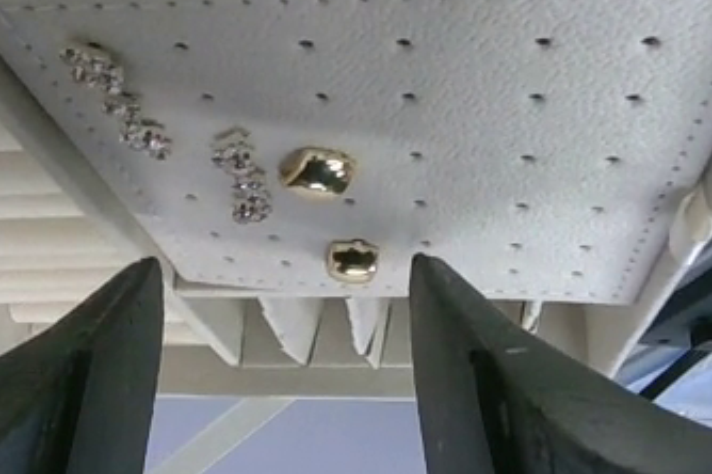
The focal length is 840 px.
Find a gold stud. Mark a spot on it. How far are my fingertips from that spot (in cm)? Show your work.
Where the fingertips would meet: pixel (284, 261), depth ≈ 14.9 cm
Gold stud: pixel (320, 174), depth ≈ 13.1 cm
Ahead = object depth − fingertip depth = 13.1 − 14.9 = -1.8 cm
Right of the fingertips ≈ 0.6 cm
Down from the fingertips ≈ -1.6 cm
Distance = √(ahead² + right² + down²) = √((-1.8)² + 0.6² + (-1.6)²) = 2.5 cm
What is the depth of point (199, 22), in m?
0.102
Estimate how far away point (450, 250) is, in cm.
15.5
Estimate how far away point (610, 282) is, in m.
0.161
